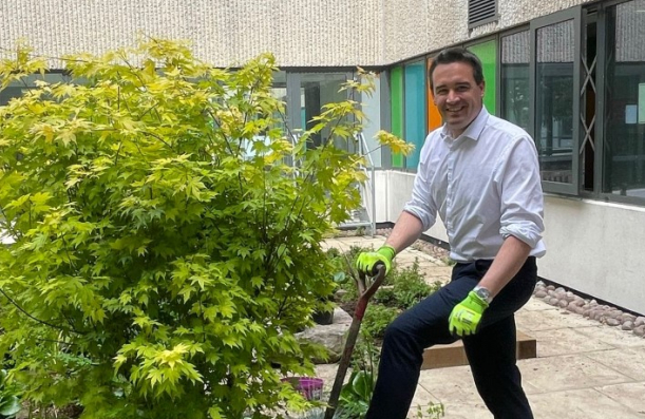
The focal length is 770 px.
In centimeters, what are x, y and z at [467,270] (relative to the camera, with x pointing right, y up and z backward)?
(56, -24, -301)

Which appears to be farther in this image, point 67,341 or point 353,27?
point 353,27

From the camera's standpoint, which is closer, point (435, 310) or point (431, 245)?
point (435, 310)

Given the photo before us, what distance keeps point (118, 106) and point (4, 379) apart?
4.15 feet

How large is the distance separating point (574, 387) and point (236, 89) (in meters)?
3.12

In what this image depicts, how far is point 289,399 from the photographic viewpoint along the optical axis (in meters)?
2.68

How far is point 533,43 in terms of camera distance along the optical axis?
808 cm

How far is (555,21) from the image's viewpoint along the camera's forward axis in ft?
24.9

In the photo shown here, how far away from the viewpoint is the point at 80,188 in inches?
106

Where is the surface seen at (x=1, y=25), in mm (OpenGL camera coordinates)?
(-4769, 2728, -11424)

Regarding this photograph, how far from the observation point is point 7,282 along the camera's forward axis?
2525 mm

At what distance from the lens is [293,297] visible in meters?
2.96

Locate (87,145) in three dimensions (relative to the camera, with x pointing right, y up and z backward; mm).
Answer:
(-855, 234, -2787)

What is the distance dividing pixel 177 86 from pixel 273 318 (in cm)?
95

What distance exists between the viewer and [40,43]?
453 inches

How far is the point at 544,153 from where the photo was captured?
8.13 m

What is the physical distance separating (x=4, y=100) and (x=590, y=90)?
861cm

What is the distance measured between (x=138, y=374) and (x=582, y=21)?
6147 millimetres

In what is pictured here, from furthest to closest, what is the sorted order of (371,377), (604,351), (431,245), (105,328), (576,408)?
(431,245), (604,351), (576,408), (371,377), (105,328)

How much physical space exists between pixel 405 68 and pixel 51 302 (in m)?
10.5

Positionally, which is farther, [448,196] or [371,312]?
[371,312]

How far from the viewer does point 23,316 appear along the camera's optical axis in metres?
2.68

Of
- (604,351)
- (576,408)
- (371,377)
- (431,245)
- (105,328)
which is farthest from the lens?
(431,245)
